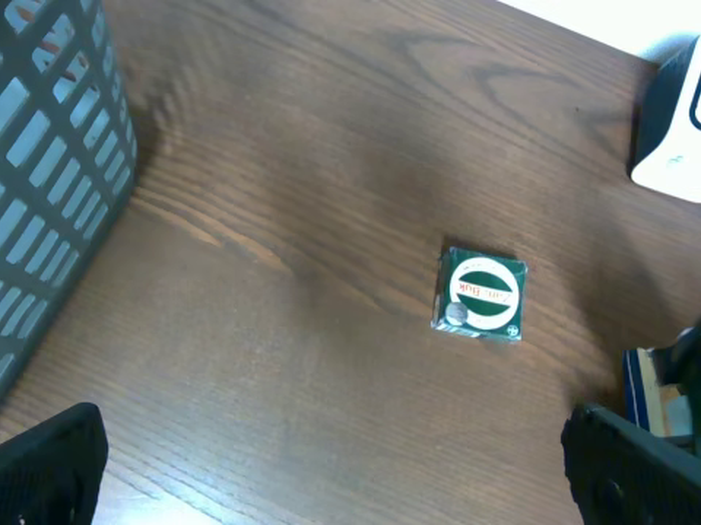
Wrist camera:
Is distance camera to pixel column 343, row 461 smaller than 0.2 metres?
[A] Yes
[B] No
B
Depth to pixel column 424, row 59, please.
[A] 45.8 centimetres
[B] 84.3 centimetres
A
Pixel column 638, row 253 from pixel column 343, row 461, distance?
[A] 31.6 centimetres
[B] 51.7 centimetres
A
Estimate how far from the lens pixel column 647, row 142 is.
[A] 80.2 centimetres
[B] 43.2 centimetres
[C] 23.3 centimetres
B
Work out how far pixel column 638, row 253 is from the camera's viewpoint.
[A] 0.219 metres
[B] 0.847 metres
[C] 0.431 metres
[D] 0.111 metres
C
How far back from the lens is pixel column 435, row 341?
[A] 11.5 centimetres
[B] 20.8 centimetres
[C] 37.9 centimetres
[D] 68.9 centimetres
C
